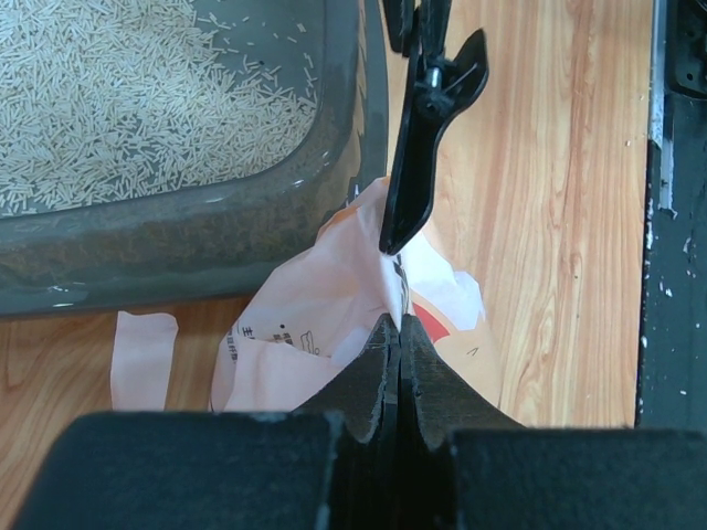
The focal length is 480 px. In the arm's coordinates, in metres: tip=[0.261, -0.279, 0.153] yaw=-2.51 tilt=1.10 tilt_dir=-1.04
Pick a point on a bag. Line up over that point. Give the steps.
Bag: pixel (314, 298)
Going straight down, the gripper lands at: (350, 344)
Error right in the image ≈ -0.026 m
Error up in the image ≈ 0.012 m
Image right, in the arm's axes = (cos(yaw), sin(yaw)) = (cos(-2.51), sin(-2.51)) = (-0.807, -0.590)
Image up, in the arm's axes = (-sin(yaw), cos(yaw)) = (0.590, -0.807)
Move = error right · image right + error up · image up = -0.026 · (-0.807, -0.590) + 0.012 · (0.590, -0.807) = (0.028, 0.006) m
Goal = tip + move = (0.261, -0.279) + (0.028, 0.006) = (0.289, -0.273) m
Distance to move = √(0.028² + 0.006²) = 0.029 m
Lined up before moving (within 0.02 m)? 0.029 ≥ 0.02, so no
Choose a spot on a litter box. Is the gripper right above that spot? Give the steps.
Litter box: pixel (148, 243)
Going straight down, the gripper lands at: (350, 344)
Error right in the image ≈ -0.089 m
Error up in the image ≈ 0.033 m
Image right, in the arm's axes = (cos(yaw), sin(yaw)) = (cos(-2.51), sin(-2.51)) = (-0.807, -0.590)
Image up, in the arm's axes = (-sin(yaw), cos(yaw)) = (0.590, -0.807)
Move = error right · image right + error up · image up = -0.089 · (-0.807, -0.590) + 0.033 · (0.590, -0.807) = (0.091, 0.026) m
Goal = tip + move = (0.261, -0.279) + (0.091, 0.026) = (0.352, -0.253) m
Distance to move = √(0.091² + 0.026²) = 0.095 m
Lined up (within 0.02 m)? 0.095 ≥ 0.02, so no
